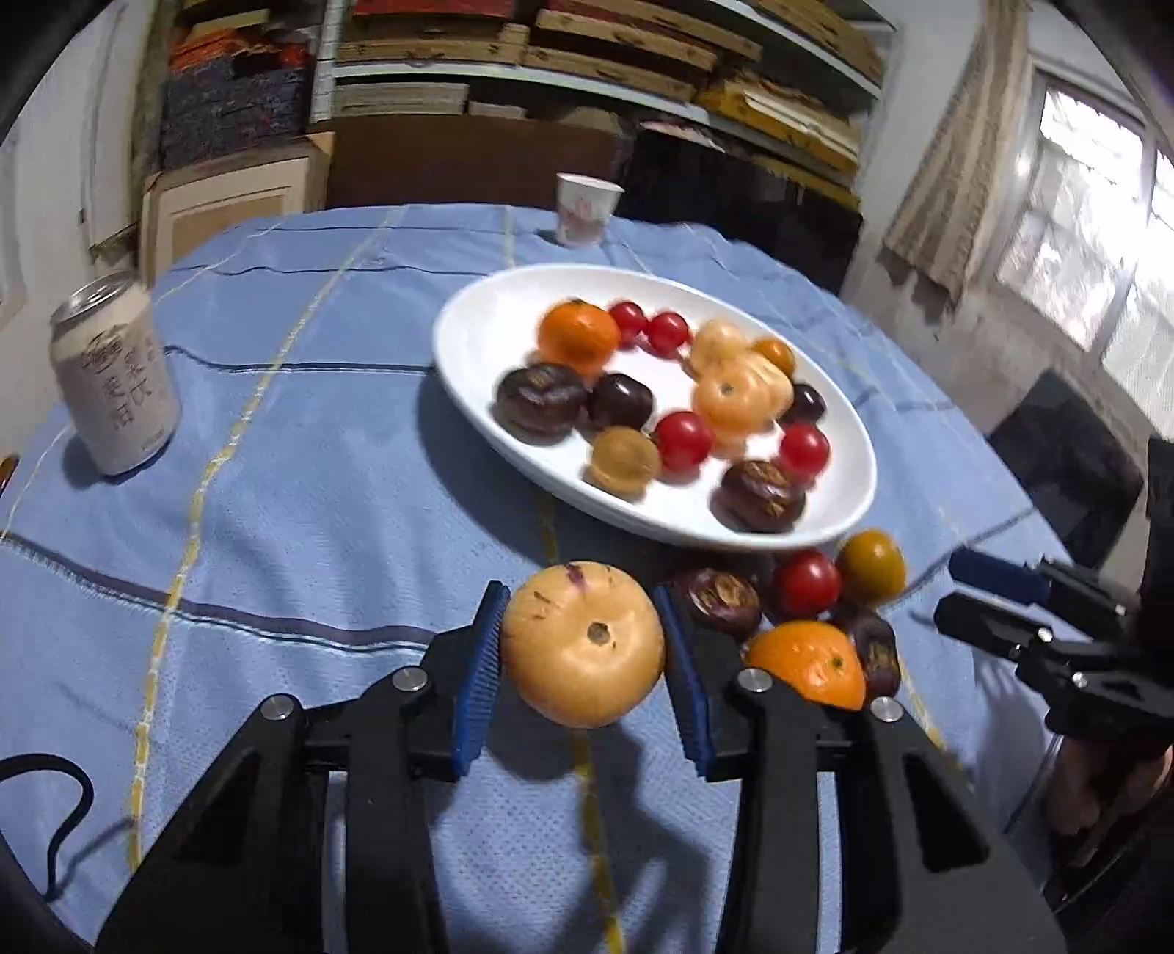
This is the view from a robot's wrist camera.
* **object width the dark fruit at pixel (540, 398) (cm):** 4
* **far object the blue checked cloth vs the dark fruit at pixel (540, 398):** dark fruit
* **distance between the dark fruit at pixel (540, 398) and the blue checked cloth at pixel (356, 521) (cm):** 9
